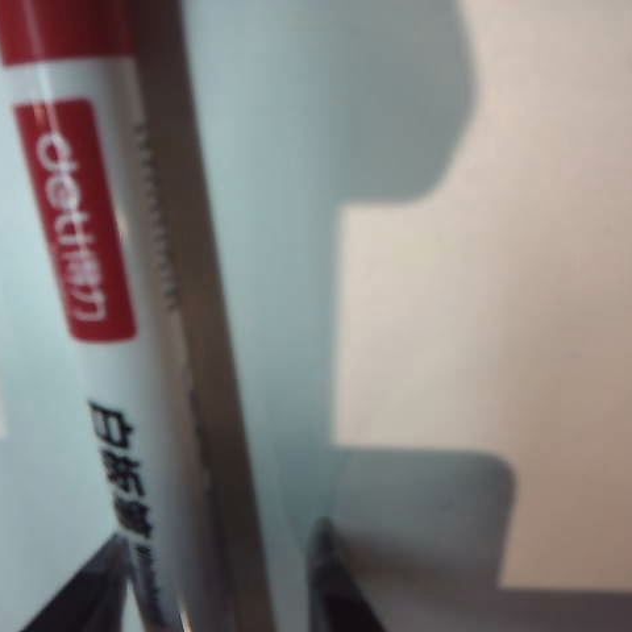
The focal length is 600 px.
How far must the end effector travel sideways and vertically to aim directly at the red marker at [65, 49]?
left 1.4 centimeters, up 7.3 centimeters
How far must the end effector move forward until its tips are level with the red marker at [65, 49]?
~0.6 centimeters
